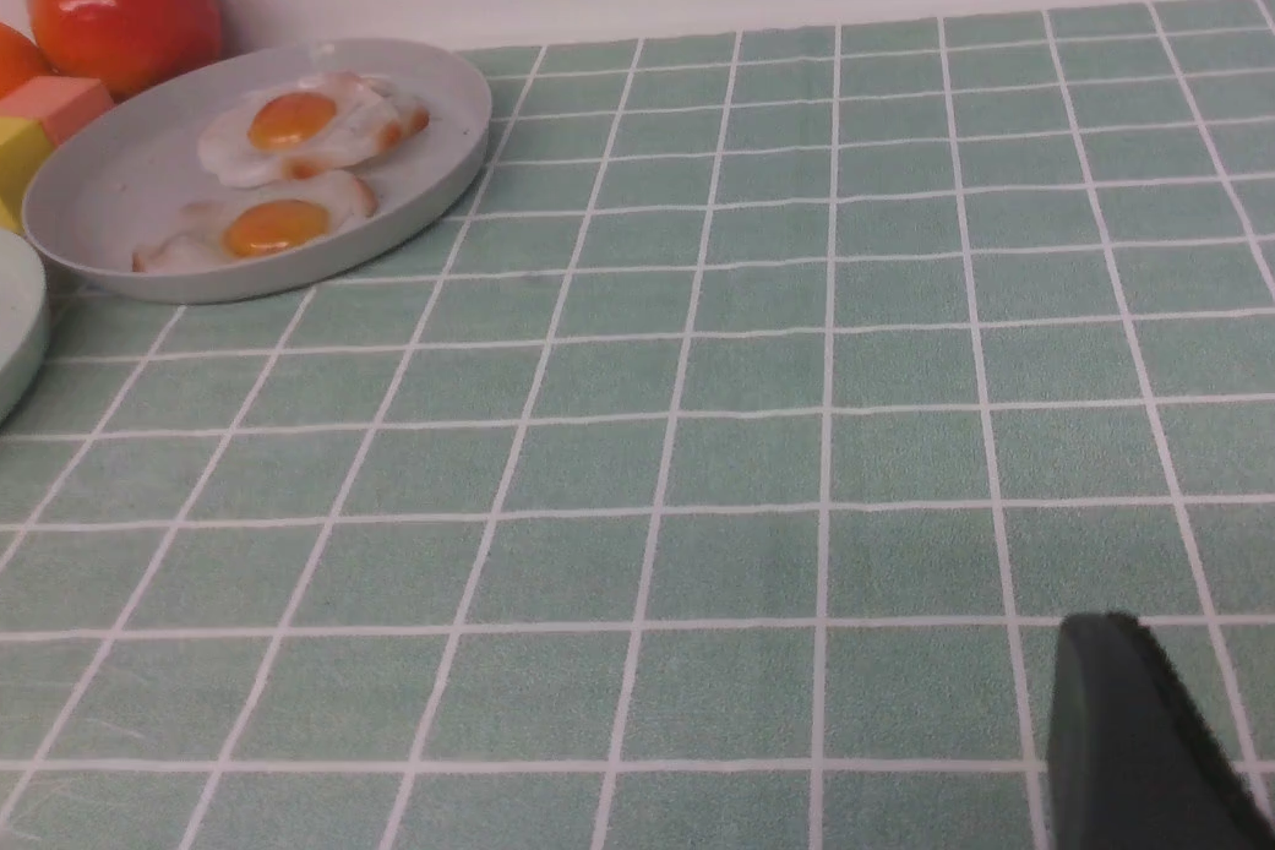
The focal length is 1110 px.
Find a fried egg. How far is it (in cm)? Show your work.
Location: (333, 119)
Opposite edges: (198, 156), (415, 99)
Apparent size = sqrt((415 - 198)^2 + (156 - 99)^2) = 224 px
True size ≈ 9.6 cm
Distance = focal length * true size / apparent size = 1110 * 9.6 / 224 = 47.6 cm
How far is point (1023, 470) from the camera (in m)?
0.318
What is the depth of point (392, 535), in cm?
32.3
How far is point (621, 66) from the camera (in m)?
0.531
